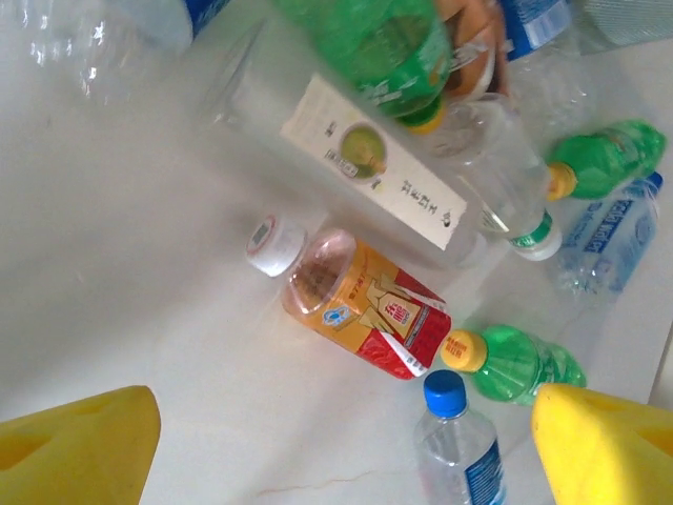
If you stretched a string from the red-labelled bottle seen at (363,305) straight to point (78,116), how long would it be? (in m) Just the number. 0.163
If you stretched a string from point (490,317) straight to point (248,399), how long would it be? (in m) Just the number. 0.229
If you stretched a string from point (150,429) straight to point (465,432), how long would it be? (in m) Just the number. 0.265
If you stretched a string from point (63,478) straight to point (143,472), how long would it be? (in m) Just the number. 0.028
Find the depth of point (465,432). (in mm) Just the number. 300
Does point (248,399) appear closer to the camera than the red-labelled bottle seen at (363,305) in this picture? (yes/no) No
